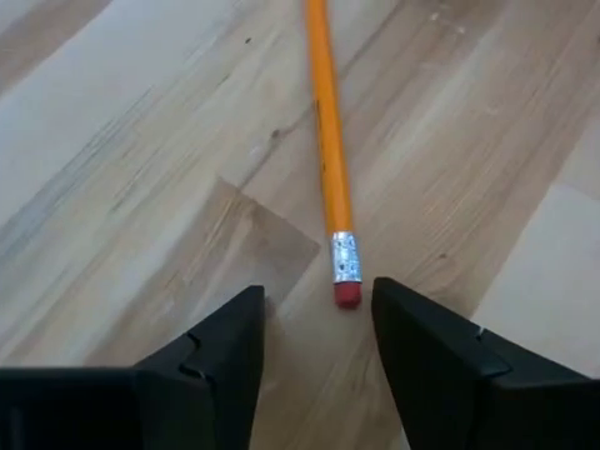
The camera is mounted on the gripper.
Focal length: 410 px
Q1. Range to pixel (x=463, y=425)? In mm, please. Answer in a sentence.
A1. It's roughly 64 millimeters from the lens.

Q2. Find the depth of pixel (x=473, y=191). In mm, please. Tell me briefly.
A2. 123 millimeters from the camera.

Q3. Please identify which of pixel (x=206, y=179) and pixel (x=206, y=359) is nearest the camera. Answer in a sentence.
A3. Pixel (x=206, y=359) is in front.

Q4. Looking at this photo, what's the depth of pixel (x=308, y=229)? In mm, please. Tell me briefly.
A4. About 121 millimeters.

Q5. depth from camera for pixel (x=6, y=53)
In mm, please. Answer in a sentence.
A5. The camera is 152 millimeters from pixel (x=6, y=53).

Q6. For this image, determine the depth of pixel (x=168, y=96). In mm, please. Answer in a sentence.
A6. The camera is 141 millimeters from pixel (x=168, y=96).

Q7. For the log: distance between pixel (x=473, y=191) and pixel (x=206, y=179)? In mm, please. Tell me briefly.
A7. Close to 82 millimeters.

